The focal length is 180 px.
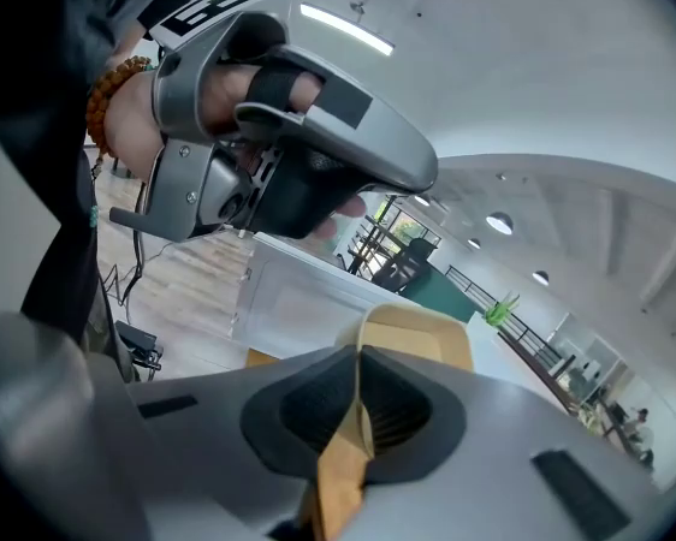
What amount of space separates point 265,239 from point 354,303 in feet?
0.629

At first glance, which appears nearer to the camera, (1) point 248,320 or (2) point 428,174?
(2) point 428,174

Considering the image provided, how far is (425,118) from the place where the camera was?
237.1 cm

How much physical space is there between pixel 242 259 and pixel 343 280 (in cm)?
199.9

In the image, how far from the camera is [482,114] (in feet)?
3.970

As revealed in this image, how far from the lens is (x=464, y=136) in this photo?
1.420 metres

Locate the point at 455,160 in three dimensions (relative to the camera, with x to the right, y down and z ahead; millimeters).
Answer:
(1278, -1222, 1564)

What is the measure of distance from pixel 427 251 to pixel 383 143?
147.0cm

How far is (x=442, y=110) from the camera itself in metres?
2.066

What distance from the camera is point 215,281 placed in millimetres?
1500

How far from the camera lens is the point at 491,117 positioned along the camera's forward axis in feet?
3.590

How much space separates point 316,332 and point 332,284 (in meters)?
0.121

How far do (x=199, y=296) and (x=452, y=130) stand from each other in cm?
324.4

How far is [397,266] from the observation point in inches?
63.20

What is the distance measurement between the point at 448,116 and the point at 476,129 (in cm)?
98.9

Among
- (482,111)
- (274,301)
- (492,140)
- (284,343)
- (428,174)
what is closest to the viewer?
(428,174)

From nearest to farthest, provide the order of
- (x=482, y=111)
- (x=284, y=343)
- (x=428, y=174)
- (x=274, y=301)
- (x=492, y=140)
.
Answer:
(x=428, y=174) < (x=274, y=301) < (x=284, y=343) < (x=492, y=140) < (x=482, y=111)

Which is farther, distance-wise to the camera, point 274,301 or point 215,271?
point 215,271

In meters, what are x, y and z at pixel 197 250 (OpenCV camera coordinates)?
(-1.477, -0.190, 1.686)

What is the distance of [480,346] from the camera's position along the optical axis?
0.317 meters

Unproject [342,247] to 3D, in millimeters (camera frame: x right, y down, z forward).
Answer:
(82, -480, 3701)

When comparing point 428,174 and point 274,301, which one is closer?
point 428,174

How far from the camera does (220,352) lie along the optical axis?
1038 mm
